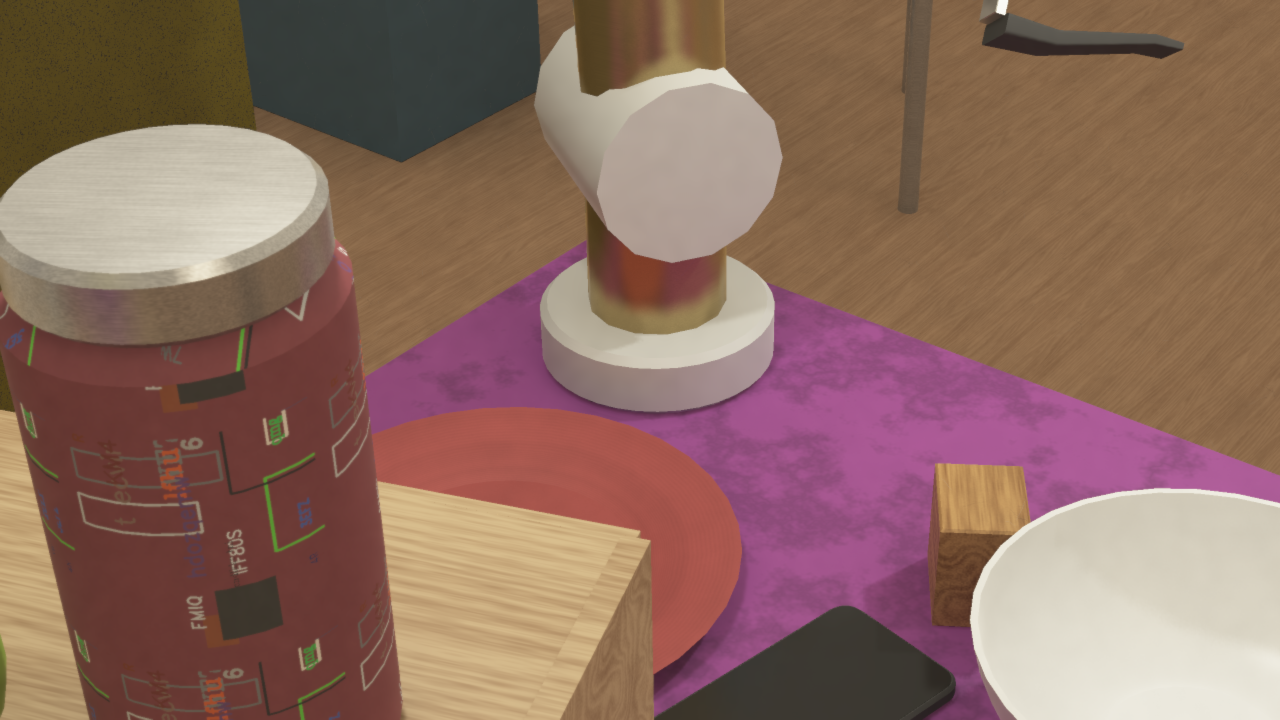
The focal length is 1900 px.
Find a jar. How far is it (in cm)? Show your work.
Position in the image: (199, 428)
Edge pixels: (25, 452), (368, 412)
Apparent size = √((368 − 25)² + (452 − 412)²) = 345 px
Physical size ≈ 6.3 cm
Distance = focal length × physical size ÷ apparent size = 1900 × 6.3 ÷ 345 = 34.7 cm
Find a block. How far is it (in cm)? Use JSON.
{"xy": [969, 531], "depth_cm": 82.5}
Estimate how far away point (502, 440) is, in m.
0.96
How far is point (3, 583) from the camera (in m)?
0.46
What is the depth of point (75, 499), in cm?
34.5
